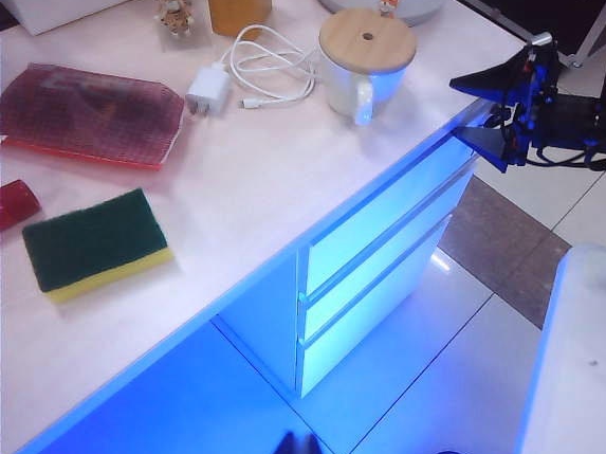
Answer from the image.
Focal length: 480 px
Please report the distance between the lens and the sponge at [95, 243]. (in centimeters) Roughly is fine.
From the lens, the sponge at [95, 243] is about 41 centimeters away.
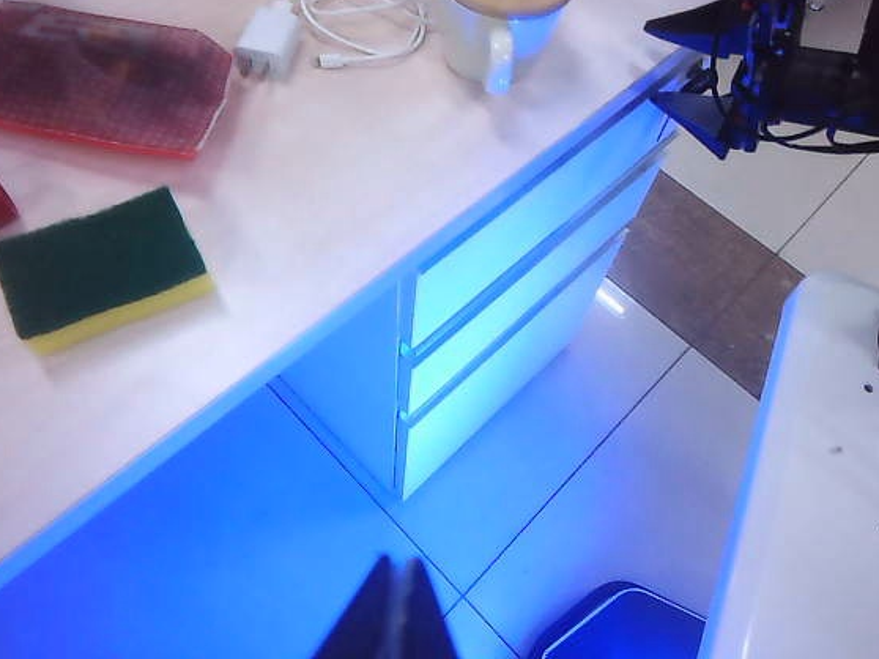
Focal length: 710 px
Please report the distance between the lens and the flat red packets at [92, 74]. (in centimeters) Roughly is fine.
From the lens, the flat red packets at [92, 74] is about 48 centimeters away.
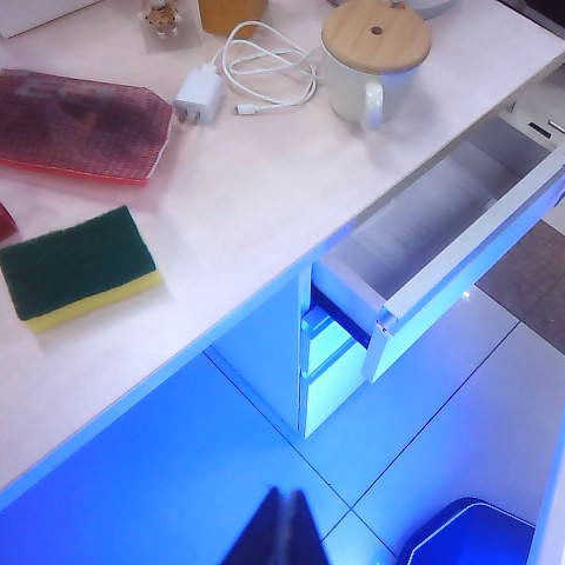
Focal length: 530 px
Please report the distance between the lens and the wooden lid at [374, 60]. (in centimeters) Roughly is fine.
From the lens, the wooden lid at [374, 60] is about 48 centimeters away.
